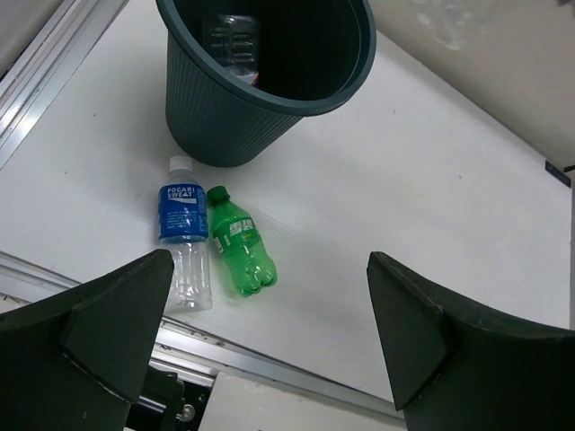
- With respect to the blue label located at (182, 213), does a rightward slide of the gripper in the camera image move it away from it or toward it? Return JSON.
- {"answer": "away from it"}
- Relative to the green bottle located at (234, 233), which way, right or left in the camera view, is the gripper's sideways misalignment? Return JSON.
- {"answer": "right"}
